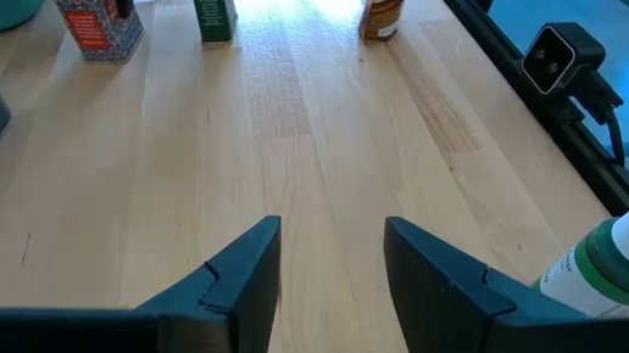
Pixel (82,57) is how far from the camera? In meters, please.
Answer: I'd estimate 0.382 meters.
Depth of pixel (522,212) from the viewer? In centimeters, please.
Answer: Maybe 27.9 centimeters.
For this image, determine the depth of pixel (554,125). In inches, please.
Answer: I'd say 13.0 inches.
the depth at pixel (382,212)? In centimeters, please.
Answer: It's about 27.7 centimeters away.
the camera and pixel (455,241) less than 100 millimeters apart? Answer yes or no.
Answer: no
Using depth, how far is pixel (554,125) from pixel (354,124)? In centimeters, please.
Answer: 16.4 centimeters
